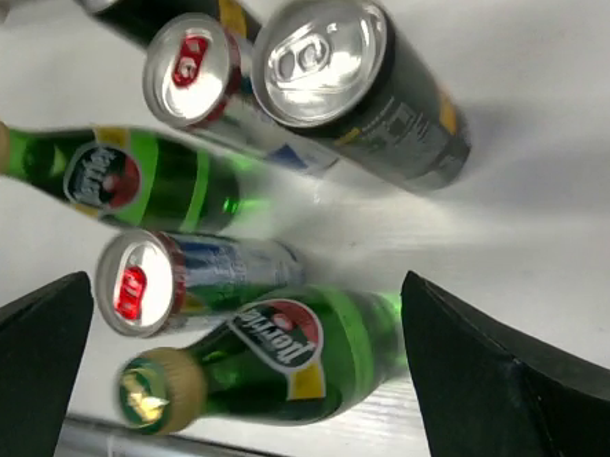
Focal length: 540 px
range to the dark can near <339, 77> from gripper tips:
9 centimeters
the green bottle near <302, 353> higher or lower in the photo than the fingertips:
lower
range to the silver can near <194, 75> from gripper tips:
13 centimeters
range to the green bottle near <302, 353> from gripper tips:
8 centimeters
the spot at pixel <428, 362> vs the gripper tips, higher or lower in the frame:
lower
